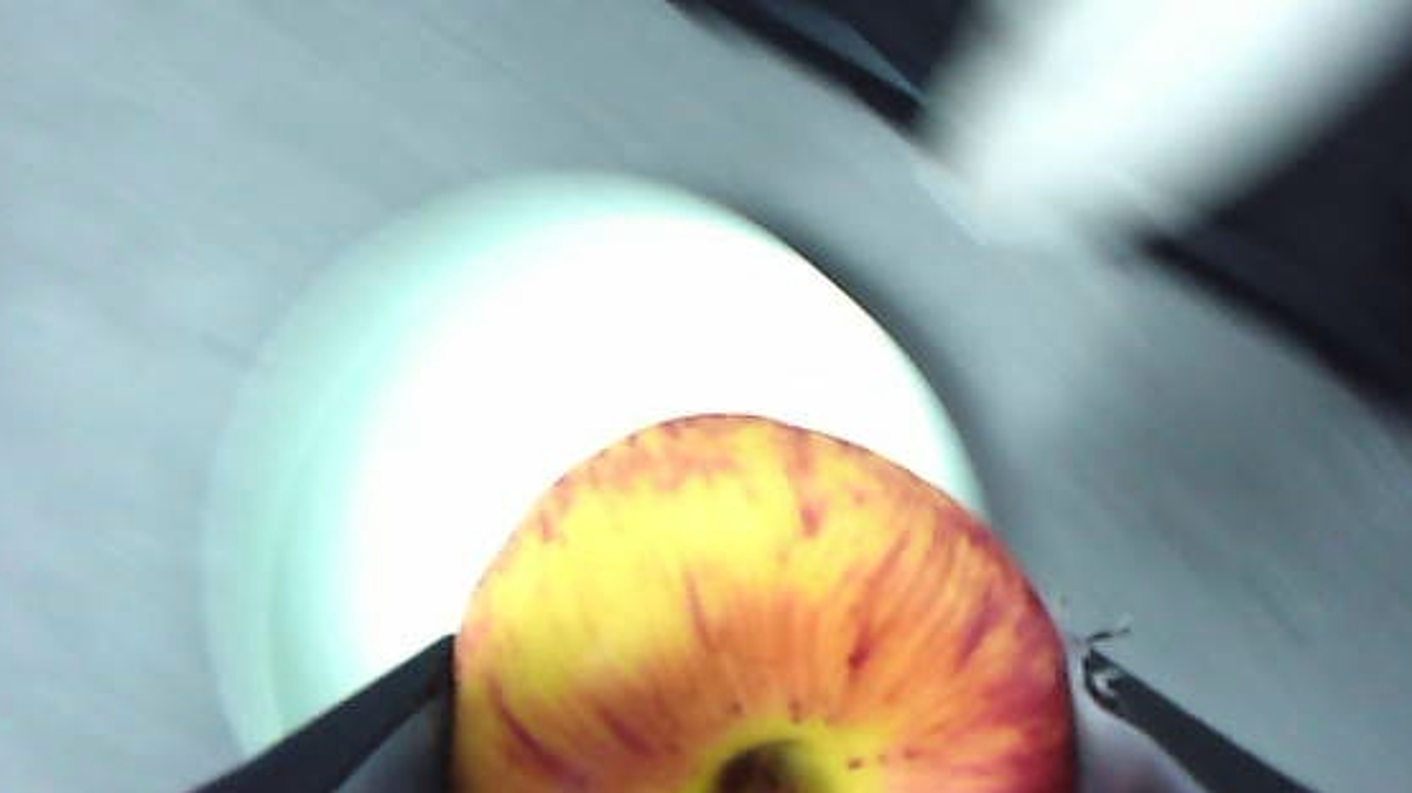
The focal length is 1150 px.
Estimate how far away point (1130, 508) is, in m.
0.302
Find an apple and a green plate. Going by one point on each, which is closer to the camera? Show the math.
Apple: at (763, 730), depth: about 10.6 cm
Green plate: at (572, 424), depth: about 33.0 cm
Compare the depths: 10.6 < 33.0
Closer: apple
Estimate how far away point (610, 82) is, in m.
0.346
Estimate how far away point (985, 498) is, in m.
0.309
